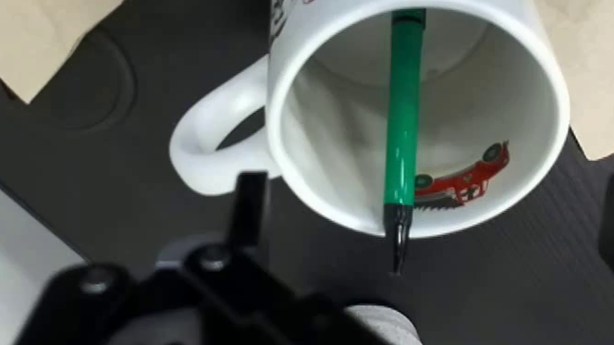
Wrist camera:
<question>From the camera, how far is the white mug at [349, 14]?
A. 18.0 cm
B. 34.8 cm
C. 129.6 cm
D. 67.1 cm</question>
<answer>A</answer>
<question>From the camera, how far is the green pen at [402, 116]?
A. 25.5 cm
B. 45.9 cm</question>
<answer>A</answer>
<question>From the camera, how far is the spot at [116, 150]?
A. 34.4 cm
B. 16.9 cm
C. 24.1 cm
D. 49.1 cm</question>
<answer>A</answer>
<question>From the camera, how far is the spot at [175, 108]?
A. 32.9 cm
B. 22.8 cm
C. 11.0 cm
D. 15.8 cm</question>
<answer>A</answer>
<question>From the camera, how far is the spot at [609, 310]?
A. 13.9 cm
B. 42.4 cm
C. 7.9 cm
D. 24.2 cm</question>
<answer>B</answer>
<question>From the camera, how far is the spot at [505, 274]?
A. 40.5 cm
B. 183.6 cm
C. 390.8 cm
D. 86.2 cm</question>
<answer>A</answer>
